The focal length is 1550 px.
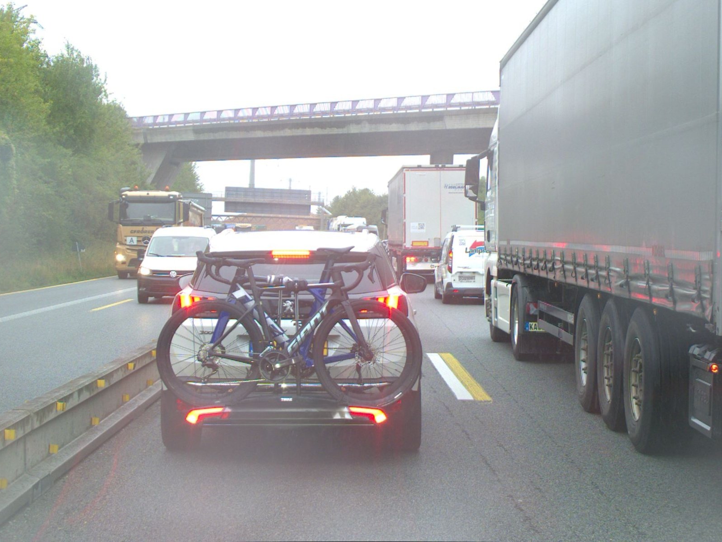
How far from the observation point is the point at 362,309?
379 inches

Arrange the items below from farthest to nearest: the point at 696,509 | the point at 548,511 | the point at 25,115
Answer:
1. the point at 25,115
2. the point at 548,511
3. the point at 696,509

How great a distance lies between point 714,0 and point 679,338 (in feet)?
5.66

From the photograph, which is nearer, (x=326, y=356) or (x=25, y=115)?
(x=326, y=356)

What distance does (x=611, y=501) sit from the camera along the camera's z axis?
29.4 ft

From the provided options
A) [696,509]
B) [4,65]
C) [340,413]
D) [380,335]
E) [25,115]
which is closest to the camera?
[696,509]

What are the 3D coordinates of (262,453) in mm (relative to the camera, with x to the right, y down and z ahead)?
(-599, 1105, 9456)

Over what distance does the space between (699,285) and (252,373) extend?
9.70ft

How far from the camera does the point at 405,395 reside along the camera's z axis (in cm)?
968

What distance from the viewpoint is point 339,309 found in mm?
9436

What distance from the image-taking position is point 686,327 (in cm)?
796

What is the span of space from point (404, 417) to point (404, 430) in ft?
0.30

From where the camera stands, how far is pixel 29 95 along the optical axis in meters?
65.8

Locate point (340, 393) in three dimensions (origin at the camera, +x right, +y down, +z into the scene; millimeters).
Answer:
(-130, 748, 9525)

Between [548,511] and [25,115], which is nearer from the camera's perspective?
[548,511]

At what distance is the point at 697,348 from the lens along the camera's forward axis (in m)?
7.96

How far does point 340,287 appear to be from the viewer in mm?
9536

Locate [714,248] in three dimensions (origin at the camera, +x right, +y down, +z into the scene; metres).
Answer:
(1.83, -0.11, 8.00)

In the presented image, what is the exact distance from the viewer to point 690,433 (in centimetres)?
803

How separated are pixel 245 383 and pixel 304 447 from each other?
70 cm

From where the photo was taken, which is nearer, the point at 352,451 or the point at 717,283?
the point at 717,283

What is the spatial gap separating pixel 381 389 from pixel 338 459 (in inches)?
19.6

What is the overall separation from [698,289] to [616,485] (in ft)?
7.73
